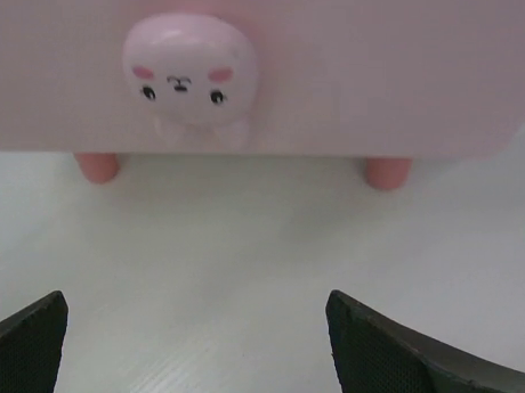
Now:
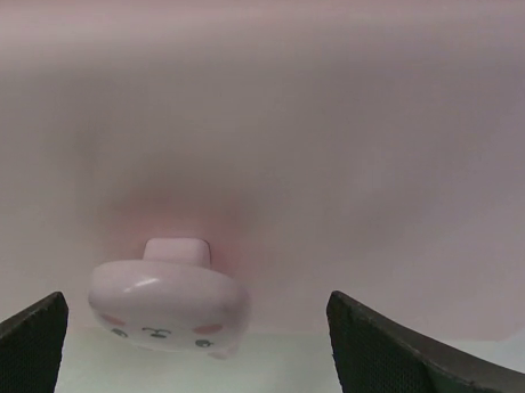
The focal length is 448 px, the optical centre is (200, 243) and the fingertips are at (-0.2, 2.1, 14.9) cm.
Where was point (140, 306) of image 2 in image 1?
[164, 53]
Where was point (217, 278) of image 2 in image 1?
[229, 29]
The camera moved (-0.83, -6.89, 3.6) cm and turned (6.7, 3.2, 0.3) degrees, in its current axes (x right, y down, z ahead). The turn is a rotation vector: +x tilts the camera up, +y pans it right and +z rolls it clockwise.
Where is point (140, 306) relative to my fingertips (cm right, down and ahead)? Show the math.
Same point in image 1: (164, 53)
Lens distortion: small
Corrected for the turn = (164, 53) rotated by (-6.7, -3.2, -0.3) degrees = (140, 111)
Parallax in y = 111 - 306 = -195 px
Pixels from centre = 111 - 243 = -132 px
Depth = (focal length * move down - pixels from centre * move ahead) / parallax = (448 * (-6.89) - (-132) * 3.6) / (-195) = (-3086.72 - (-475.2)) / (-195) = -2611.52 / (-195) = 13.4 cm
Right of the camera = (x - centre x) * depth / focal length = (140 - 200) * 13.4 / 448 = -1.8 cm
Down from the camera = (y - centre y) * depth / focal length = (306 - 243) * 13.4 / 448 = 1.9 cm
From the fingertips = (right, down, depth) - fingertips = (-1.8, 1.9, 13.4) - (-0.2, 2.1, 14.9) = (-1.6, -0.2, -1.5) cm
Between the fingers? maybe
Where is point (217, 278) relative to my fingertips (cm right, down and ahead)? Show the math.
Same point in image 1: (229, 29)
Lens distortion: small
Corrected for the turn = (229, 29) rotated by (-6.7, -3.2, -0.3) degrees = (202, 90)
Parallax in y = 90 - 278 = -188 px
Pixels from centre = 90 - 243 = -153 px
Depth = (focal length * move down - pixels from centre * move ahead) / parallax = (448 * (-6.89) - (-153) * 3.6) / (-188) = (-3086.72 - (-550.8)) / (-188) = -2535.92 / (-188) = 13.5 cm
Right of the camera = (x - centre x) * depth / focal length = (217 - 200) * 13.5 / 448 = 0.5 cm
Down from the camera = (y - centre y) * depth / focal length = (278 - 243) * 13.5 / 448 = 1.1 cm
From the fingertips = (right, down, depth) - fingertips = (0.5, 1.1, 13.5) - (-0.2, 2.1, 14.9) = (0.7, -1.0, -1.4) cm
Between the fingers? maybe
